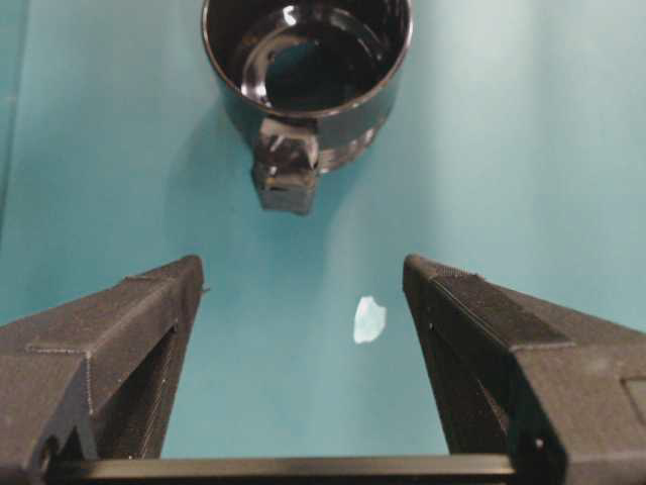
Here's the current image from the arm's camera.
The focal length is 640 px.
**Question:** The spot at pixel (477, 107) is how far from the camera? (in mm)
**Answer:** 276

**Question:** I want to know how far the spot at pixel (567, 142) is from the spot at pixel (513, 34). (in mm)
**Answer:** 55

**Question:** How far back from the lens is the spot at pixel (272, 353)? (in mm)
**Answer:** 253

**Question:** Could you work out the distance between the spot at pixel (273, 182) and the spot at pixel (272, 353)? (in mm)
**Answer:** 81

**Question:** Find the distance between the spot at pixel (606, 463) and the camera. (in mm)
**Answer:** 76

